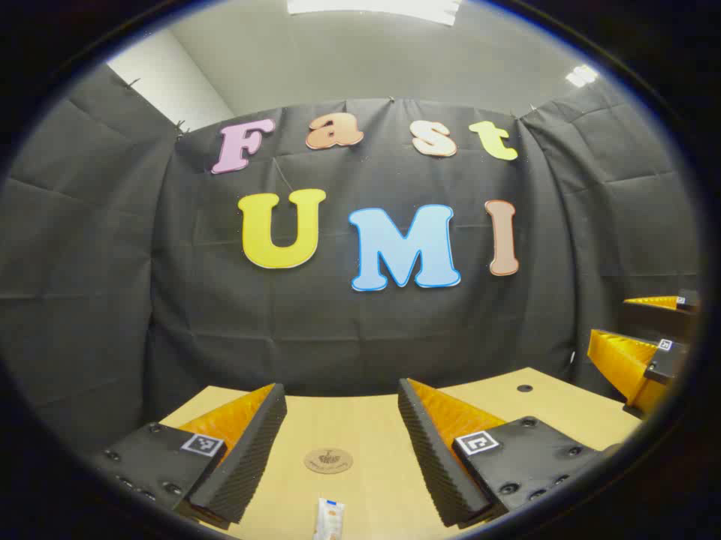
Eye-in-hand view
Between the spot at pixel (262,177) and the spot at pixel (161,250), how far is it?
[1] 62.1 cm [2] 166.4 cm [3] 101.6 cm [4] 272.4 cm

[1] 62.1 cm

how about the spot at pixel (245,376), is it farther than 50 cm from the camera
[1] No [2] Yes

[2] Yes

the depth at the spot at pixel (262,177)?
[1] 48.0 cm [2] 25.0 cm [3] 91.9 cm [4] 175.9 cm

[3] 91.9 cm

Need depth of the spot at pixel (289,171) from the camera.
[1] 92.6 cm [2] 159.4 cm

[1] 92.6 cm

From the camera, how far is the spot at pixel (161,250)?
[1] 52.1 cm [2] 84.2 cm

[2] 84.2 cm

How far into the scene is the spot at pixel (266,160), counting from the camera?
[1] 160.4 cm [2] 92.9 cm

[2] 92.9 cm

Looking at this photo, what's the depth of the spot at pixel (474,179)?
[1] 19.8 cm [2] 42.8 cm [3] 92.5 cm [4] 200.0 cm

[3] 92.5 cm

